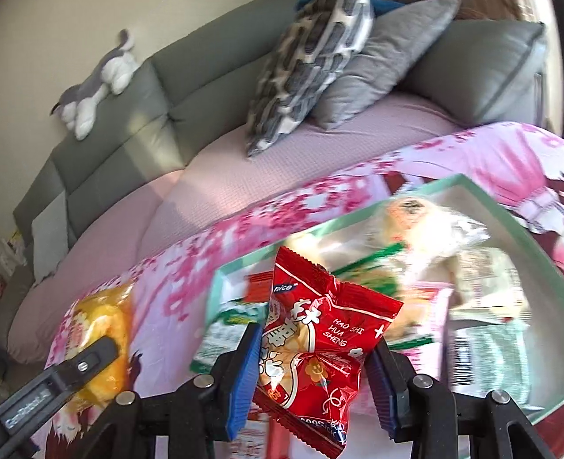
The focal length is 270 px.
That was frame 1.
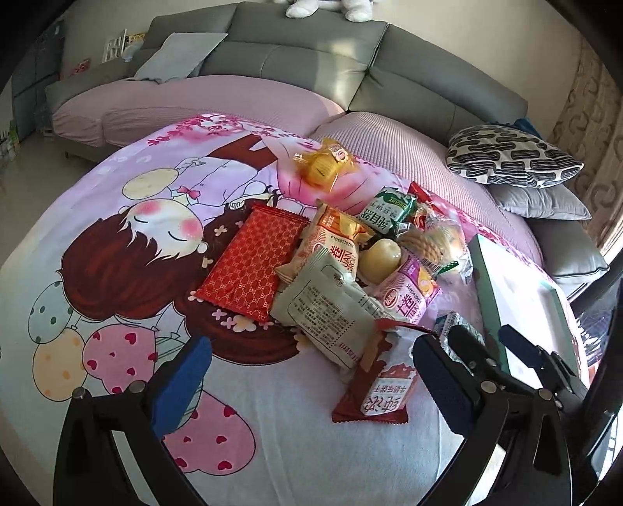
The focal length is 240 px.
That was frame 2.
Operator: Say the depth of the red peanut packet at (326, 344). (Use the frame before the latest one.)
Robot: About 0.094 meters
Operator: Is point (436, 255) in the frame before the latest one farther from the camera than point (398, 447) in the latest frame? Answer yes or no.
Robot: Yes
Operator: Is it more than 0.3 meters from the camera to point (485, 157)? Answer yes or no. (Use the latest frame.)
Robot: Yes
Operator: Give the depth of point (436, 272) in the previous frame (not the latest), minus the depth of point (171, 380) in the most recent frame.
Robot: 0.121 meters
